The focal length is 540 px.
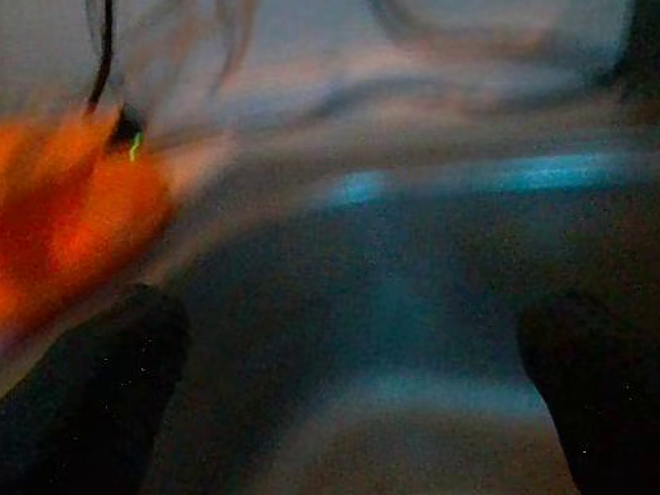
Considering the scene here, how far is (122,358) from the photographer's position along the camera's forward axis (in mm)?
73

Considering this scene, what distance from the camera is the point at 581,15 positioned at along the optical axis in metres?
0.30

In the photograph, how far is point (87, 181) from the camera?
0.32 m

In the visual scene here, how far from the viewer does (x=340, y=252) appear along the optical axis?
0.31m

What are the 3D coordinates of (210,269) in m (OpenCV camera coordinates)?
(-0.067, 0.013, 0.292)

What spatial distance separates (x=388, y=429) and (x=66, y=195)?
0.808ft

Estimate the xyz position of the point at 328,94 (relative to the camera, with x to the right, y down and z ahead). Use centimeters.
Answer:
(-0.2, -10.9, 38.2)

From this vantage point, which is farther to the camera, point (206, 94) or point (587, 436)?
point (206, 94)

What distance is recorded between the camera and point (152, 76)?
432mm

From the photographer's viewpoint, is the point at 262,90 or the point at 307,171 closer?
the point at 307,171

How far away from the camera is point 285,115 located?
15.80 inches

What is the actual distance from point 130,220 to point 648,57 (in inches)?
11.18

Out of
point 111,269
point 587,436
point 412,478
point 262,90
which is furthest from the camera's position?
point 262,90

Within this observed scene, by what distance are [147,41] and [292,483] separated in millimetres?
341

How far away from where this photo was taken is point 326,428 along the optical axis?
350 mm

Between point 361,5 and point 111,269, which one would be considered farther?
point 361,5

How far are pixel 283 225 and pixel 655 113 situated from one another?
199 millimetres

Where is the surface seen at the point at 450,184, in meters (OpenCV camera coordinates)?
(0.063, -0.033, 0.282)

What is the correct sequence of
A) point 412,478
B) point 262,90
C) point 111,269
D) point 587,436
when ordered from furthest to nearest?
point 262,90, point 412,478, point 111,269, point 587,436

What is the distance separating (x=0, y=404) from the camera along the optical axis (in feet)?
0.21

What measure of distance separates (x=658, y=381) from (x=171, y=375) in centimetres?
7.5

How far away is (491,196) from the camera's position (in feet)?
0.90

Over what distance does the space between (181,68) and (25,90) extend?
0.19m
